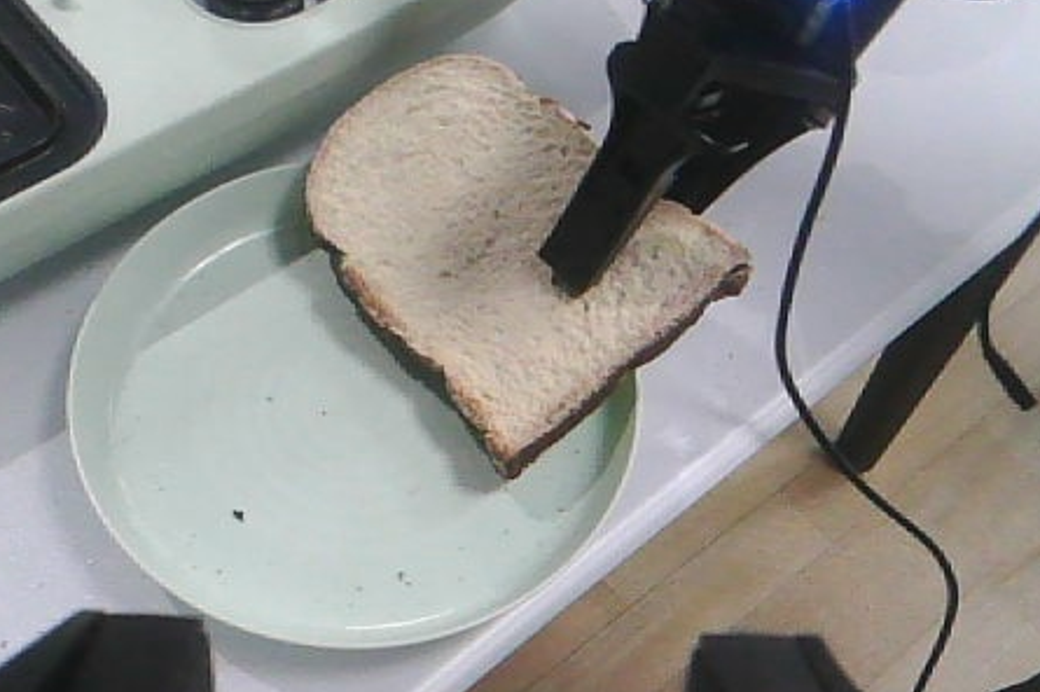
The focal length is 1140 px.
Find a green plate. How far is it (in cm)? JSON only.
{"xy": [274, 468], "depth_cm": 37.4}
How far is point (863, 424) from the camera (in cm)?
116.7
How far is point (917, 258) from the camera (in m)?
0.441
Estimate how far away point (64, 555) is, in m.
0.360
